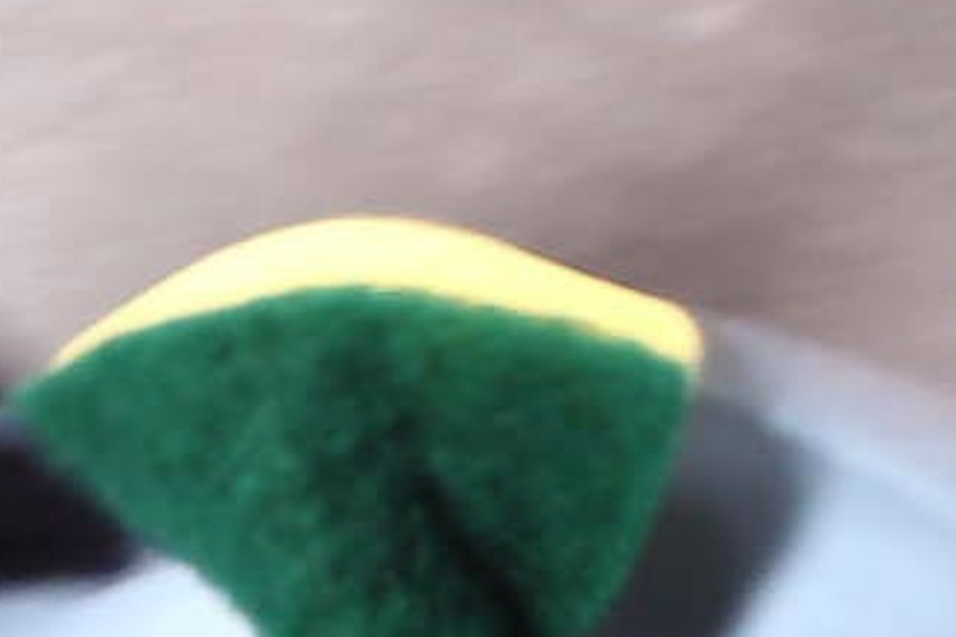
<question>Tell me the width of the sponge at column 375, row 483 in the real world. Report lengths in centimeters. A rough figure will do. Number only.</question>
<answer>5</answer>
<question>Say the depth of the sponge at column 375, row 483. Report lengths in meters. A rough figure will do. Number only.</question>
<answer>0.10</answer>
